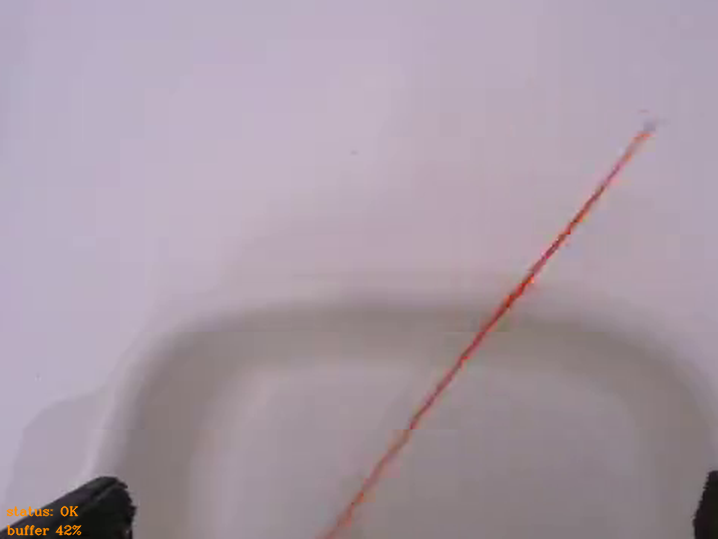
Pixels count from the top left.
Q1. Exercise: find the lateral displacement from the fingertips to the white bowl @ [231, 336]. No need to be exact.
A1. It's 63mm to the left.

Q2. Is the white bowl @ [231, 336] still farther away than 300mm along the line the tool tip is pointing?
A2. No.

